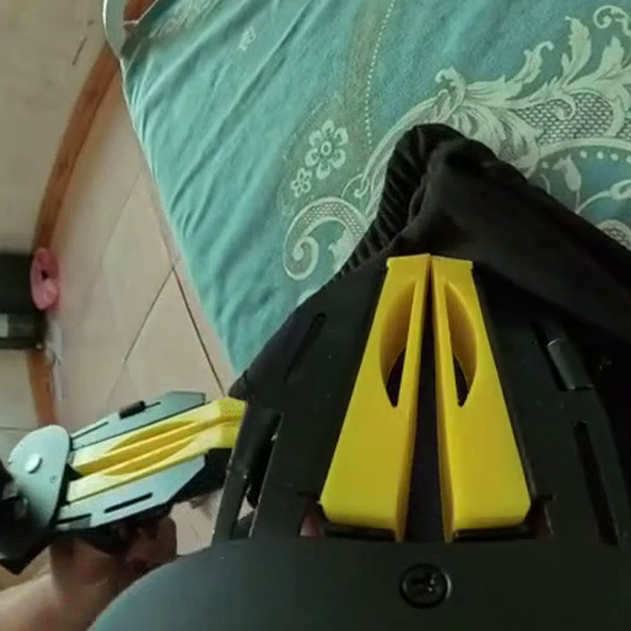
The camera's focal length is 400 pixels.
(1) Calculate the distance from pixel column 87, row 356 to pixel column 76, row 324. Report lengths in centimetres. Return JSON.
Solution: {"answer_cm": 34.9}
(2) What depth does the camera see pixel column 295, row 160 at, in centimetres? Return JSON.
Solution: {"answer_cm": 32.0}
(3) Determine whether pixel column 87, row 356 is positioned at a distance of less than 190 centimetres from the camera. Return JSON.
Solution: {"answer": false}
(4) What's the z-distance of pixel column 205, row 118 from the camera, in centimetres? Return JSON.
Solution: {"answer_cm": 40.7}
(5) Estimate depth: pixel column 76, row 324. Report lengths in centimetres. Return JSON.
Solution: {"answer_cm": 279.6}
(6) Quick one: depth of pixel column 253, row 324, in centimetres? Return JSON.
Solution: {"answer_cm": 35.1}
